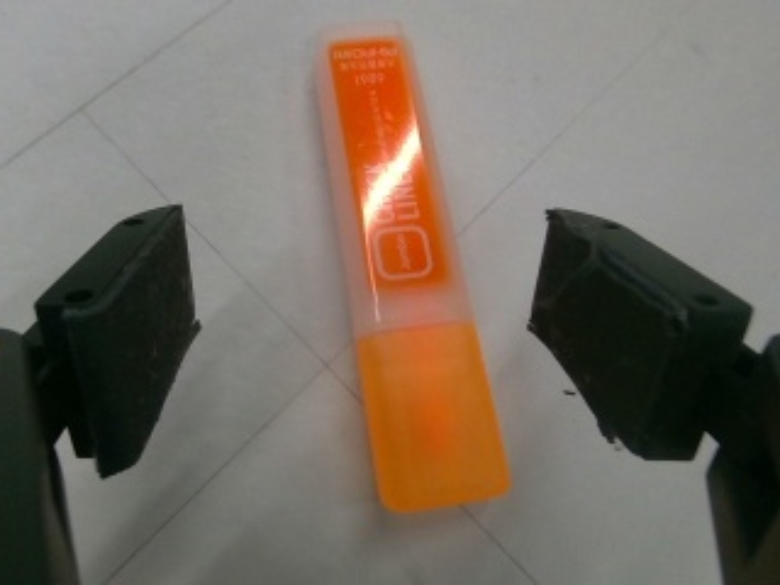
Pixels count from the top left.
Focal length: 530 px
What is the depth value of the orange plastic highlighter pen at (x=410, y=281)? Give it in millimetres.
about 113 mm
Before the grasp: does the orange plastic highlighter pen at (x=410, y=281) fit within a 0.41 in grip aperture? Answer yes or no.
no
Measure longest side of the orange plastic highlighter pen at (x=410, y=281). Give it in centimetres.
about 11.1 cm
